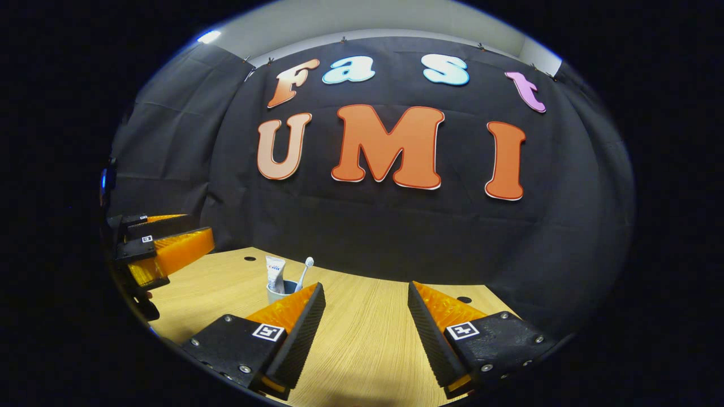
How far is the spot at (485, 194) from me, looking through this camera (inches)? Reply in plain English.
Looking through the camera, the spot at (485, 194) is about 16.4 inches away.
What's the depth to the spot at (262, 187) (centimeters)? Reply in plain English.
The distance between the lens and the spot at (262, 187) is 62.1 centimeters.
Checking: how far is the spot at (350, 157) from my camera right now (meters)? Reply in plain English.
The spot at (350, 157) lies at roughly 0.500 meters from the camera.
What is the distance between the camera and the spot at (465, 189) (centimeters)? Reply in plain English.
The camera sees the spot at (465, 189) at a depth of 43.3 centimeters.
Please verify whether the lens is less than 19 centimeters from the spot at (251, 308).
No
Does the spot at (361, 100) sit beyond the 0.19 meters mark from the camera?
Yes
